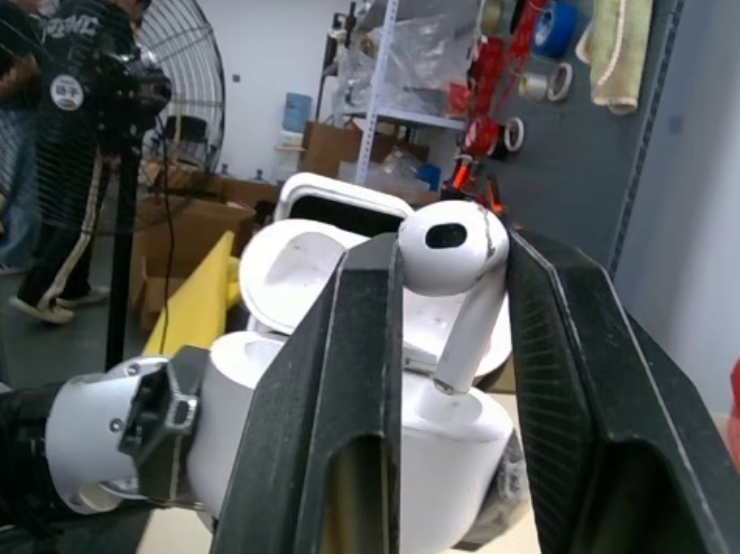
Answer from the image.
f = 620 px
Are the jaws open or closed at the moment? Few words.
Partly closed, not fully shut

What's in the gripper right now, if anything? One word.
Earbud

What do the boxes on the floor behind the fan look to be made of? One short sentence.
They look like brown cardboard.

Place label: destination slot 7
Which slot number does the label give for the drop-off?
Slot 7

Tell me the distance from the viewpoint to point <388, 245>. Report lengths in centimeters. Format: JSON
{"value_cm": 9.1}

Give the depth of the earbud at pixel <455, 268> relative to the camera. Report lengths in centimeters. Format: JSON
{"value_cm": 9.7}

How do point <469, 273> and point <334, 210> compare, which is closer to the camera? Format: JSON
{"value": "point <469, 273>"}

